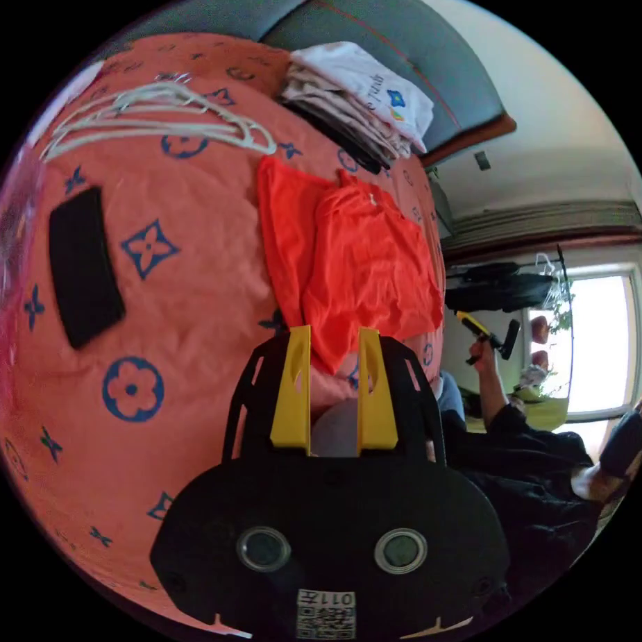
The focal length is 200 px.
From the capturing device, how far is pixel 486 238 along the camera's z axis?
3.266ft

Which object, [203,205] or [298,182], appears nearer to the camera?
[203,205]

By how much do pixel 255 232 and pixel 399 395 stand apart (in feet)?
0.707

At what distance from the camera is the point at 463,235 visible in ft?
3.694

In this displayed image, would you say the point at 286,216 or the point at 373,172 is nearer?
the point at 286,216

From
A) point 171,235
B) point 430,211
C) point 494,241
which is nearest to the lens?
point 171,235

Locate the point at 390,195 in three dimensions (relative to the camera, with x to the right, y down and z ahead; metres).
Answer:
(0.167, -0.308, 0.404)

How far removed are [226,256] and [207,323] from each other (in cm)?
7.2

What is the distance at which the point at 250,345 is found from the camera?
0.640ft

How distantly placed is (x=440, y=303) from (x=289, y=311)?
0.457m

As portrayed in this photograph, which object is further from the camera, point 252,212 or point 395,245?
point 395,245

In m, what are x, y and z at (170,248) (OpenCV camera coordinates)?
(-0.145, -0.070, 0.149)

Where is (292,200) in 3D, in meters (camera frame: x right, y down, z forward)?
(-0.040, -0.164, 0.239)

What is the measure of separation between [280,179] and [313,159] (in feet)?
0.339

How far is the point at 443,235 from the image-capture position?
0.977 meters

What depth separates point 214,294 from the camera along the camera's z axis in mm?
177

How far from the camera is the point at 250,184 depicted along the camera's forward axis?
199mm

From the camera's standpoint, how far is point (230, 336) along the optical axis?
18.4cm

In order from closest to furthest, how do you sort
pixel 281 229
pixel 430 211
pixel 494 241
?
1. pixel 281 229
2. pixel 430 211
3. pixel 494 241

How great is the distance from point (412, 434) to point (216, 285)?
0.647 ft

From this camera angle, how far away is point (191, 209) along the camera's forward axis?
0.523 ft

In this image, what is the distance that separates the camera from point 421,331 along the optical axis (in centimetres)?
42.6

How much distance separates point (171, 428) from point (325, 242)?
27.6 centimetres
